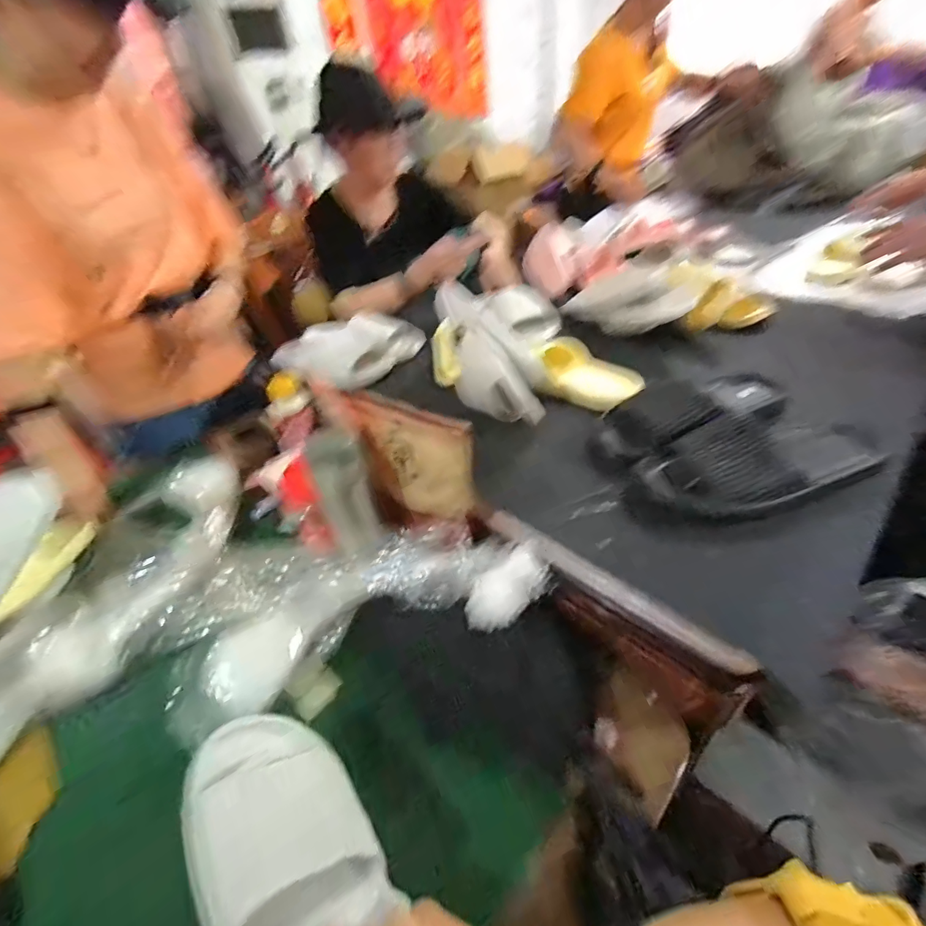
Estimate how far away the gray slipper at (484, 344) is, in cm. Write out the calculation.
Edges: (459, 283), (490, 416)
Actual size parallel to the image plane ≈ 20.9 cm
Size in the image = sqrt((490 - 459)^2 + (416 - 283)^2) = 137 px
Focal length ≈ 440 px
Depth = focal length * actual size / size in the image = 440 * 20.9 / 137 = 67.1 cm
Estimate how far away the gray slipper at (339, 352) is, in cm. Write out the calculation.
Edges: (274, 367), (423, 334)
Actual size parallel to the image plane ≈ 29.4 cm
Size in the image = sqrt((423 - 274)^2 + (367 - 334)^2) = 153 px
Depth = focal length * actual size / size in the image = 440 * 29.4 / 153 = 84.5 cm
